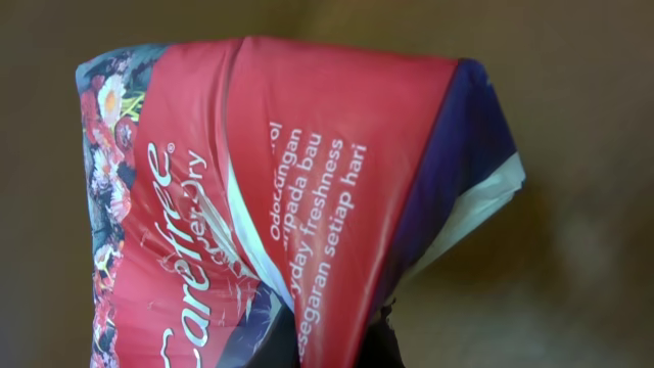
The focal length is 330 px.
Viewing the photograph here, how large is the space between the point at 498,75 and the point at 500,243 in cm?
10.9

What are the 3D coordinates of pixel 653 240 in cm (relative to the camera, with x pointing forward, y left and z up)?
(16.5, -16.5, -2.9)

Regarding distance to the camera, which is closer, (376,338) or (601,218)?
(376,338)

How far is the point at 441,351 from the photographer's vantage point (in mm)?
217

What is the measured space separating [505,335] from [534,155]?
109 mm

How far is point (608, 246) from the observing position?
0.175 m

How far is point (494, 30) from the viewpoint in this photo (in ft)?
0.722

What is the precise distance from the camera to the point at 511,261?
0.658 feet

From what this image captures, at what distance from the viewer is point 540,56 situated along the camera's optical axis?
20.2cm

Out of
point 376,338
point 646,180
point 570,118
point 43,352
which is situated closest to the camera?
point 376,338

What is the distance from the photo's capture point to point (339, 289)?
6.5 cm

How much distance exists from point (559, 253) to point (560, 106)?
3.35 inches

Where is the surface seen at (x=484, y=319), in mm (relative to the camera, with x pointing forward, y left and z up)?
(204, -100, -85)

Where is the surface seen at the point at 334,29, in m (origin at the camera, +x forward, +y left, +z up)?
(0.303, -0.010, 0.141)

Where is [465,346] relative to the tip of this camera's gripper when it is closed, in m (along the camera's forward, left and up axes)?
(0.114, -0.090, -0.069)

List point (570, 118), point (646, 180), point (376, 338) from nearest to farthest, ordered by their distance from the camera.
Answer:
point (376, 338)
point (646, 180)
point (570, 118)

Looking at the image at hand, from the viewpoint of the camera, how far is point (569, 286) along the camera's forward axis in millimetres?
182

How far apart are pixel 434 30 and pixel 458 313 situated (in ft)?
0.659

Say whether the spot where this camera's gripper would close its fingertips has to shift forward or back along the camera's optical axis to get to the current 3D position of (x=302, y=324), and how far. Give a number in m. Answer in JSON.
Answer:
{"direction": "back", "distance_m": 0.028}

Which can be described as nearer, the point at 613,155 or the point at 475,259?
the point at 613,155

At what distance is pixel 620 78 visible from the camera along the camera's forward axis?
0.586 feet

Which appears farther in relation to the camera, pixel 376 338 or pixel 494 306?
pixel 494 306

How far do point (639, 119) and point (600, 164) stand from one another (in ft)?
0.092

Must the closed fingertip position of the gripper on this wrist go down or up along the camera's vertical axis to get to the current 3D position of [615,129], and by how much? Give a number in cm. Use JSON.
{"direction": "up", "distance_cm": 6.4}

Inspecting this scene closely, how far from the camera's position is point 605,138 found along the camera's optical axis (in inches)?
7.06

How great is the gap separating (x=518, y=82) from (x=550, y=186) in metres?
0.068

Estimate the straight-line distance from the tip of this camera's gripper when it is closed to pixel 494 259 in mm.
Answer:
154
